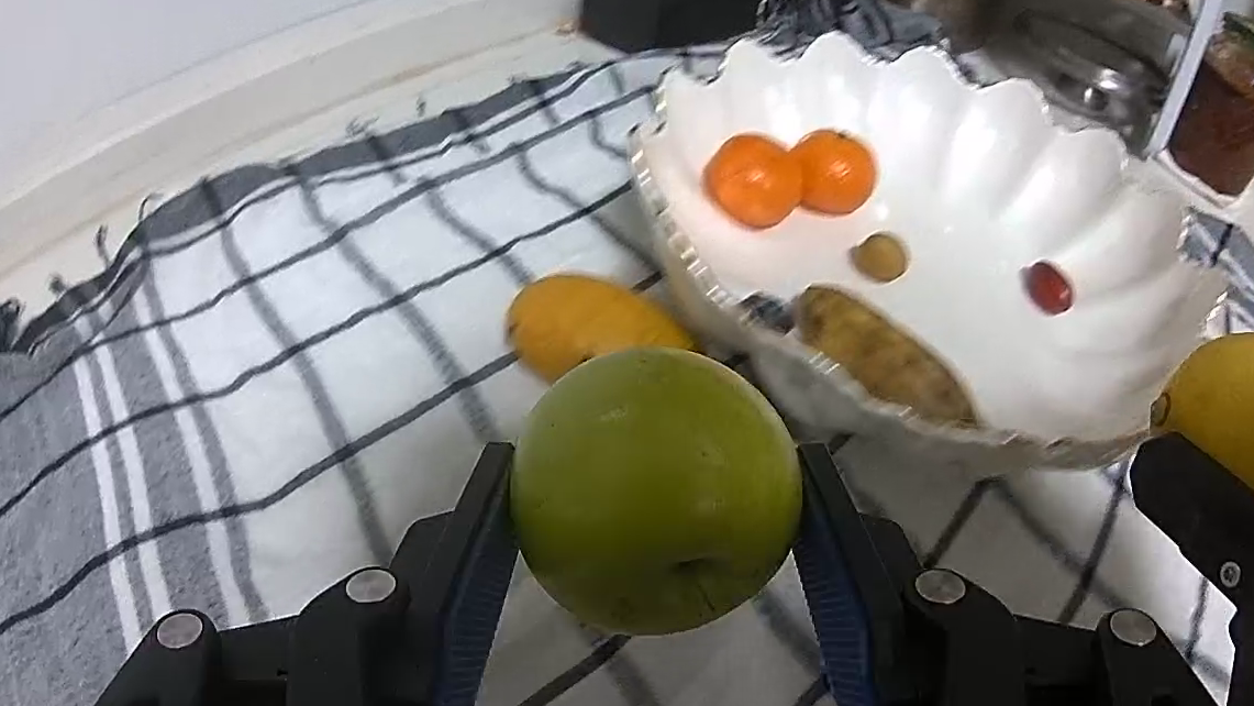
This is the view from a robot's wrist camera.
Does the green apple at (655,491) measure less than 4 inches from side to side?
Yes

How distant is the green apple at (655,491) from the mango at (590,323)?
About 6.3 inches.

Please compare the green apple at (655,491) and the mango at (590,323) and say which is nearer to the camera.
It looks like the green apple is nearer.

